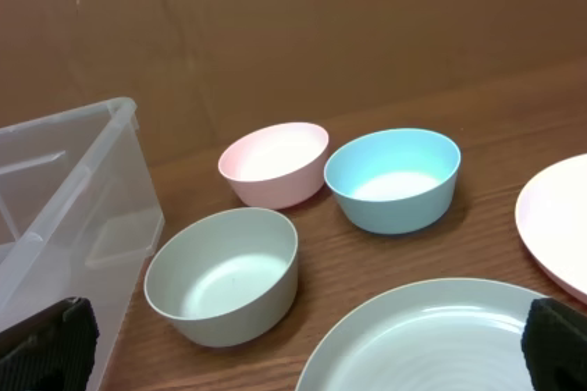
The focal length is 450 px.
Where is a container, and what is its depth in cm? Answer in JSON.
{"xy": [221, 273], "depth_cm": 38.9}
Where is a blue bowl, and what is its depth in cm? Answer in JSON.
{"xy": [392, 169], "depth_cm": 45.6}
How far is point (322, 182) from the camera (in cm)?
46.8
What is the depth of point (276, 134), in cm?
52.2
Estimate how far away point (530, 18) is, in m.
0.591
